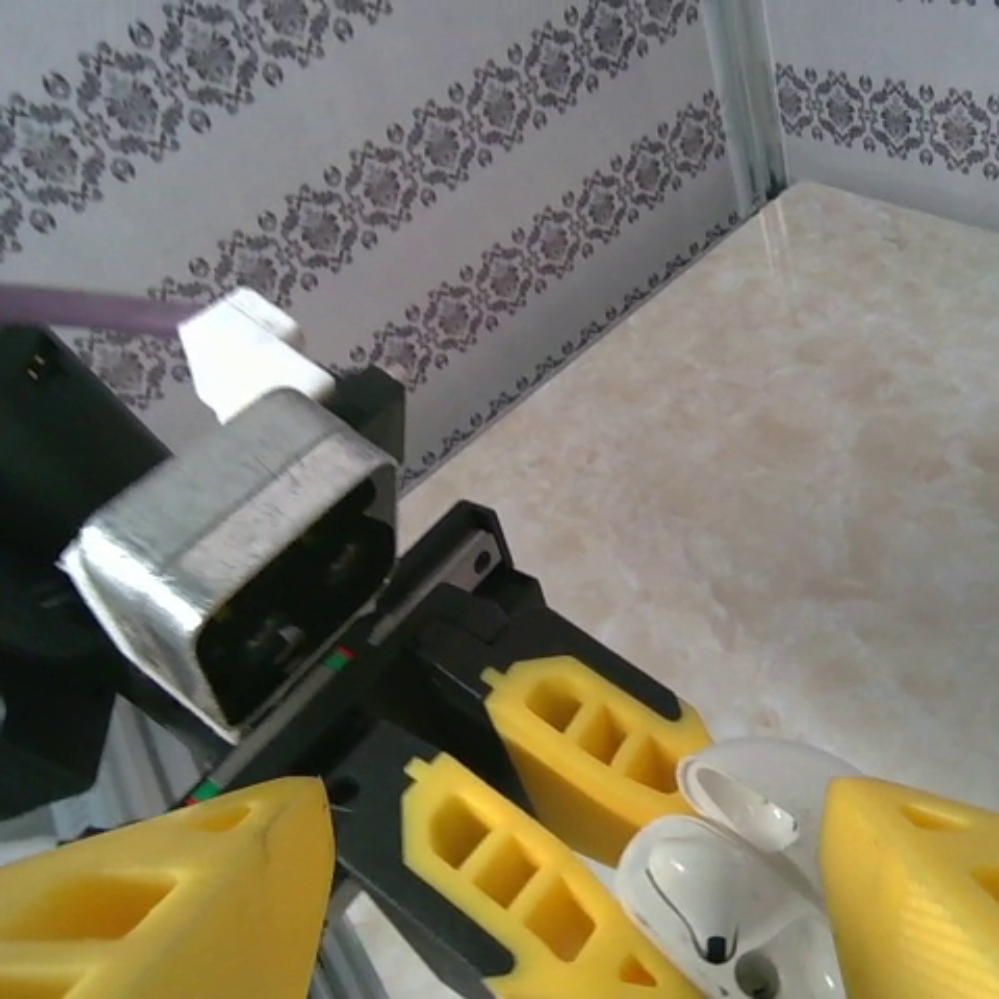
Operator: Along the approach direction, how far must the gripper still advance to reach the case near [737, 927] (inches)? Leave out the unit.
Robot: 0.7
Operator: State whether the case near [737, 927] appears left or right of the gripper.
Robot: right
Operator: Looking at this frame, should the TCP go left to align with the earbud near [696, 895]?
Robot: Nope
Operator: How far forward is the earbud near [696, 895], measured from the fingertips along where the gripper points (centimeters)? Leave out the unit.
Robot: 2.1
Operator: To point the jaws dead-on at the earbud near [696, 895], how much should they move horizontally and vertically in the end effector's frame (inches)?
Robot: right: 0.8; down: 1.6
